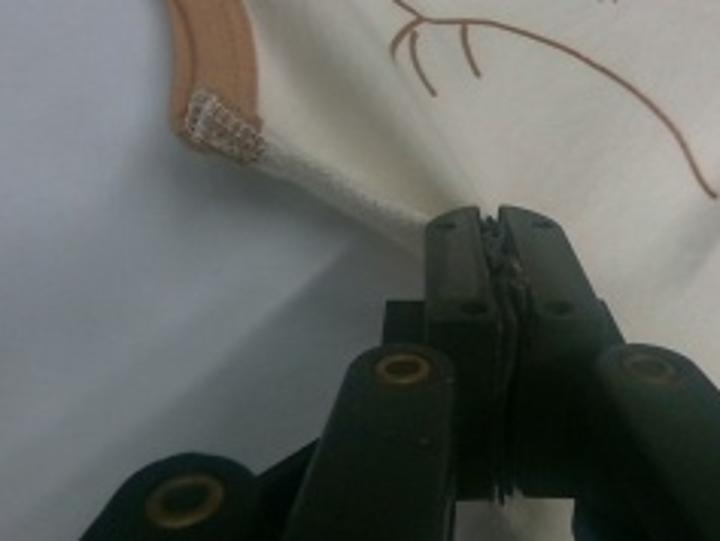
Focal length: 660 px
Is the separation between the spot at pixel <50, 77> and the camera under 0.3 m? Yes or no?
yes
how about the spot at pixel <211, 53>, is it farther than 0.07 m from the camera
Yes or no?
yes
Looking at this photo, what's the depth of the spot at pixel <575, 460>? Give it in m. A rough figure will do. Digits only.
0.08
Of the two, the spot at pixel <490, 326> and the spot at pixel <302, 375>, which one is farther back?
spot at pixel <302, 375>
